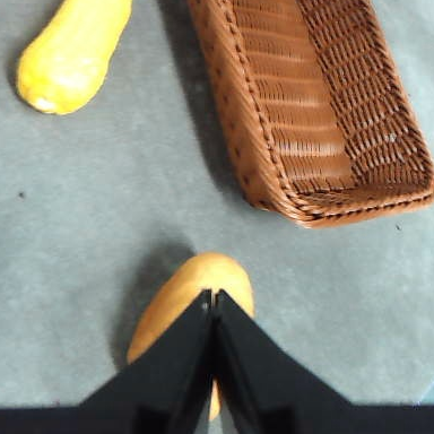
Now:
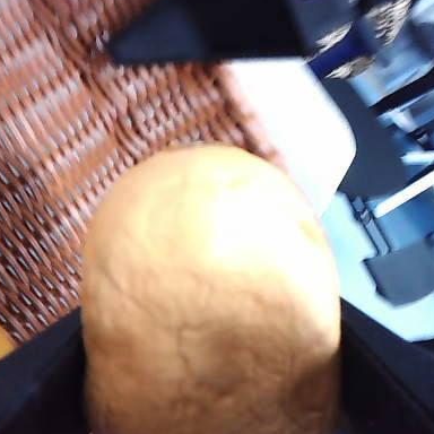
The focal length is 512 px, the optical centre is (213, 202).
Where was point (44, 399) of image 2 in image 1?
on the gripper
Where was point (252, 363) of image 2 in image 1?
out of view
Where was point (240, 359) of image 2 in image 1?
out of view
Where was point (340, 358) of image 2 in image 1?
on the gripper
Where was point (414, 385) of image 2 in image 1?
on the gripper
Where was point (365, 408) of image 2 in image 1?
on the gripper
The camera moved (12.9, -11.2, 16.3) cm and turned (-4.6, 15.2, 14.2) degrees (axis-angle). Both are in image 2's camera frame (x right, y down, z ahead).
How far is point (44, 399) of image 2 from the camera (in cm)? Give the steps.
In image 1: it moves with the camera, so can't triangulate
Depth by eye ≈ 9.3 cm
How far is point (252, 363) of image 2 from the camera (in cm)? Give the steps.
In image 1: out of view, so can't triangulate
Depth by eye ≈ 9.4 cm
